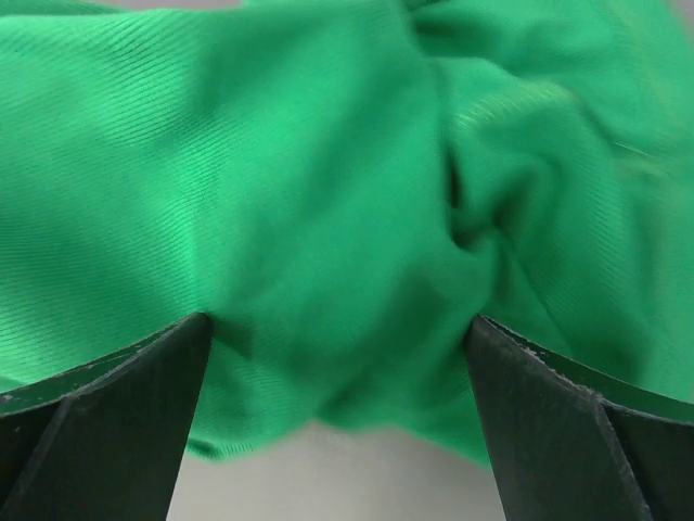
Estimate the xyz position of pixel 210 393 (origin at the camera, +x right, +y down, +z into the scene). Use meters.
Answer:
(-0.049, 0.047, 0.153)

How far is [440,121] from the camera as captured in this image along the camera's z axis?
0.459 feet

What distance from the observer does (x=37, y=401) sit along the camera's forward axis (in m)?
0.076

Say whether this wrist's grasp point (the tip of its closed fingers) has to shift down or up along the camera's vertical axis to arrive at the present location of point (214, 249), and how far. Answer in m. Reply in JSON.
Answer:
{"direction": "up", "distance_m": 0.025}

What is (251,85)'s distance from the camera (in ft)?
0.449

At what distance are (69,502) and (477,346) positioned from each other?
10.9 cm

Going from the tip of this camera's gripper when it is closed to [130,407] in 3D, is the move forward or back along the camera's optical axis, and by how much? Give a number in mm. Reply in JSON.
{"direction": "back", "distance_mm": 56}

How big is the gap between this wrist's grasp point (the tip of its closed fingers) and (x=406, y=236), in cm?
3.9

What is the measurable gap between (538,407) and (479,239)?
0.223 feet

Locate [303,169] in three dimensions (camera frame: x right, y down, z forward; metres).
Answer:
(-0.014, -0.030, 0.137)

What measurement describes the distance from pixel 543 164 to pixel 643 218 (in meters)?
0.036

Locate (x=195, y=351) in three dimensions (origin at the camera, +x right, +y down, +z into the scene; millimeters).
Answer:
(-47, 27, 132)

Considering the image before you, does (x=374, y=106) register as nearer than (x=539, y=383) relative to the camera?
No

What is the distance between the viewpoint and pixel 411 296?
0.142 m

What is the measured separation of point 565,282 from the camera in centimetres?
14.1

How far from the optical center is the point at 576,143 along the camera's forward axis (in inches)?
5.29

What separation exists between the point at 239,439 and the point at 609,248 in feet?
0.474

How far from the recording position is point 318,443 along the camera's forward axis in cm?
18.5

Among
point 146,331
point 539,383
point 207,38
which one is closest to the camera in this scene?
point 539,383

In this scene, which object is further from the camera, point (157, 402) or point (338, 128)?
point (338, 128)

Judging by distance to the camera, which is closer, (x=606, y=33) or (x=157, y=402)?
(x=157, y=402)

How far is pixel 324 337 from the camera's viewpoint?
14.5 cm

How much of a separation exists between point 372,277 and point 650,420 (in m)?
0.090

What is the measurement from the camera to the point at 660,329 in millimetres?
133

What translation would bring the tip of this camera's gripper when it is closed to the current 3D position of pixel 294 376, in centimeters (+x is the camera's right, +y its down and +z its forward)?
(-1.5, 1.9, 0.1)

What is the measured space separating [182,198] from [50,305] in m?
0.059

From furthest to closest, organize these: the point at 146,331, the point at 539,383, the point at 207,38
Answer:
the point at 146,331 → the point at 207,38 → the point at 539,383
